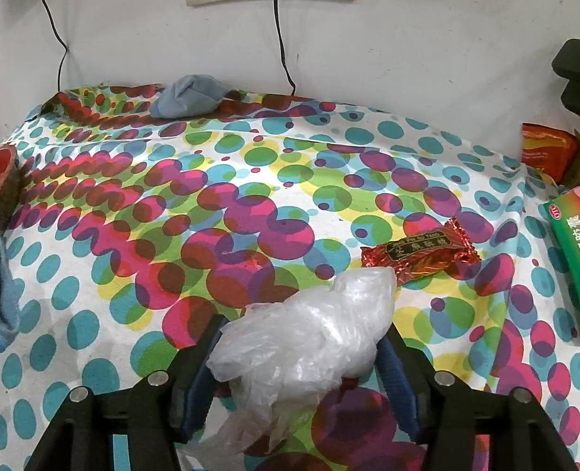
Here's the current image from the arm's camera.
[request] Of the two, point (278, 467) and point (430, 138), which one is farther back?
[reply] point (430, 138)
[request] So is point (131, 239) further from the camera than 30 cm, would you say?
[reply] no
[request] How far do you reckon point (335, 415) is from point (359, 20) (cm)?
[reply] 28.2 cm
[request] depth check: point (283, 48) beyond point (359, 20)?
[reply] yes
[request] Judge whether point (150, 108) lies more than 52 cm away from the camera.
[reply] no
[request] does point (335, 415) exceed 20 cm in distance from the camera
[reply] no
